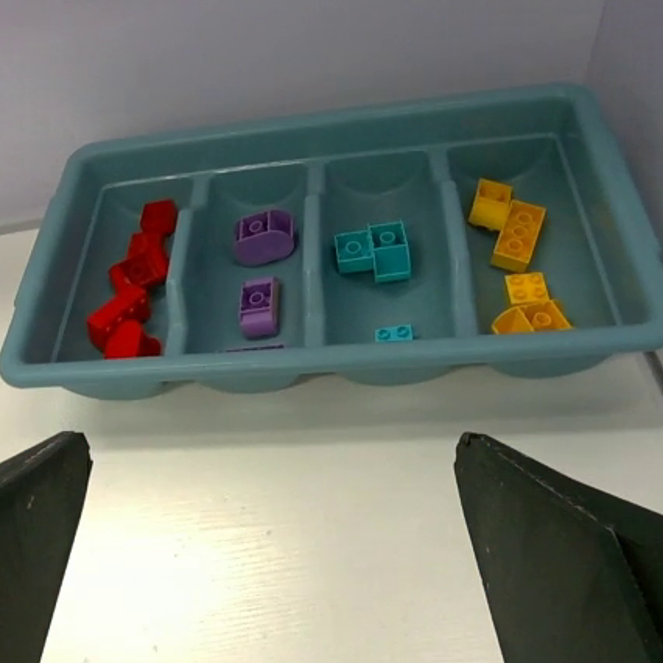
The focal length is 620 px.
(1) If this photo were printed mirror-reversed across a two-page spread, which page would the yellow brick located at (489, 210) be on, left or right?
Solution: left
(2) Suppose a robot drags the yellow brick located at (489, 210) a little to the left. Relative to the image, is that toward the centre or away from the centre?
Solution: toward the centre
